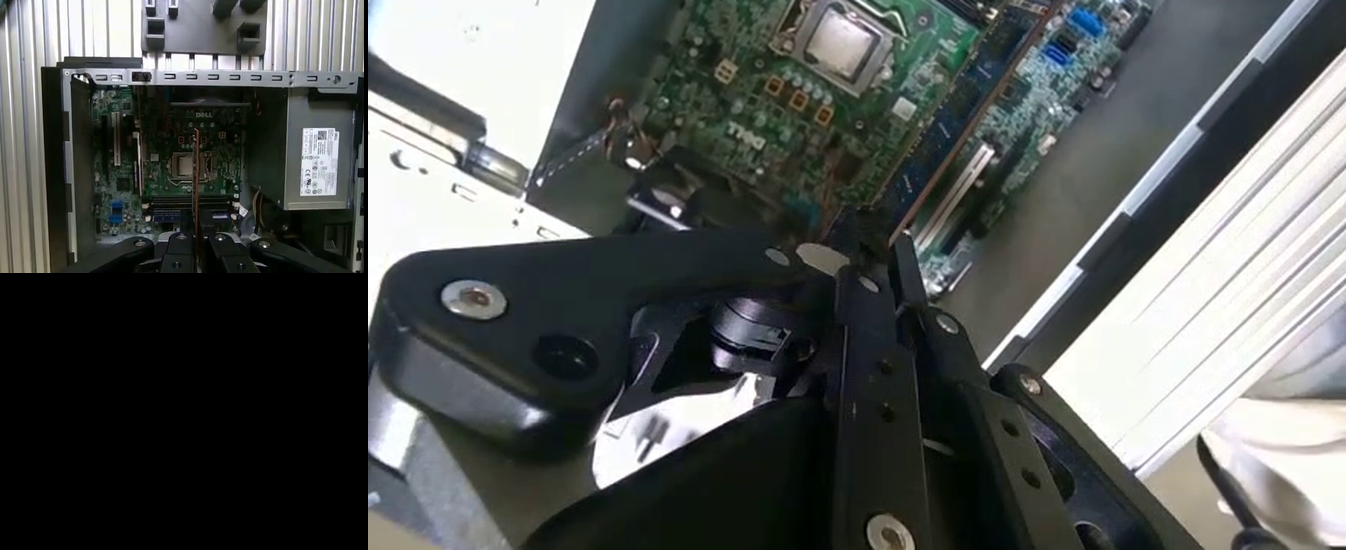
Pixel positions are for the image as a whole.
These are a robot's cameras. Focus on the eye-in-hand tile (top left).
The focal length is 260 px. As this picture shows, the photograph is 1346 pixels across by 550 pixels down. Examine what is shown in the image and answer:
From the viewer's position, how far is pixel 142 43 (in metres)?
0.41

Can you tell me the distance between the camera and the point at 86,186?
1.168ft

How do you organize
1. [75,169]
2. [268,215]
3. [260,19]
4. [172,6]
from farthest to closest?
[268,215] > [260,19] > [172,6] > [75,169]

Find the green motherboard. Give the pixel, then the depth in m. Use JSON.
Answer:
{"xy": [161, 178], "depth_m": 0.424}

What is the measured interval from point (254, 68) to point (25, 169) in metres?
0.42

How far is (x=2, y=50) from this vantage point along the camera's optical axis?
1.329 ft

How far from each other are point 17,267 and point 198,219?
1.475 feet

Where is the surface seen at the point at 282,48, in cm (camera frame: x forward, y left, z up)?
(43.6, -17.0, 14.9)

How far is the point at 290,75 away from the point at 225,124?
6.62 inches

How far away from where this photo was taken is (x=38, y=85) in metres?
0.41

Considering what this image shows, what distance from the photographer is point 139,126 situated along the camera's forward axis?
0.35 metres

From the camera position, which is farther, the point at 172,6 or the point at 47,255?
the point at 47,255

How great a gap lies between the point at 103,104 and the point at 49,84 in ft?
0.51

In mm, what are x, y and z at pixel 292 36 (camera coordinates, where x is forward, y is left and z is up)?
(436, -186, 169)

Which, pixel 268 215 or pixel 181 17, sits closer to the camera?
pixel 181 17

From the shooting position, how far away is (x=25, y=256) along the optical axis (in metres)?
0.43

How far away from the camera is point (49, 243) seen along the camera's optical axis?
0.869 feet

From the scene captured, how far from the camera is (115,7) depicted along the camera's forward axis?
41.4 centimetres
